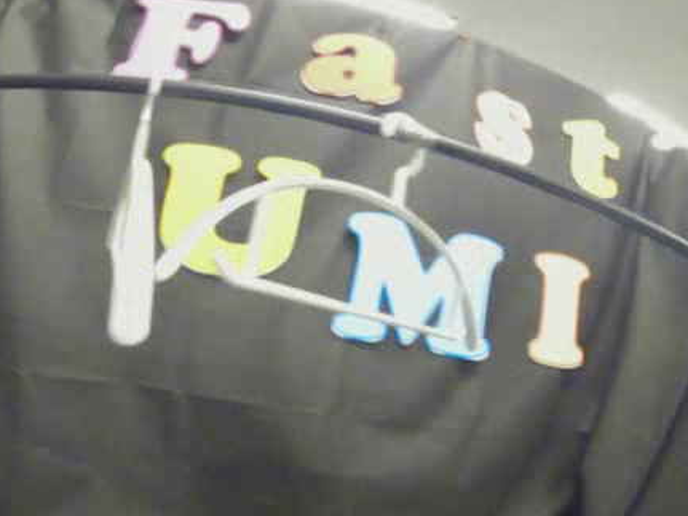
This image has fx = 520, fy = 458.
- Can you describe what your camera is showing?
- White hangers hang from a dark rail in front of a black cloth backdrop decorated with colourful letters reading "Fast UMI".
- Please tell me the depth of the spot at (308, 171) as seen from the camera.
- 1.133 m
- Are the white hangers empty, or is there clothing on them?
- They're empty
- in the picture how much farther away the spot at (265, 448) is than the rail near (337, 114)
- 0.516 m
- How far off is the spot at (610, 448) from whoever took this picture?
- 1.110 m
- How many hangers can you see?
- Two
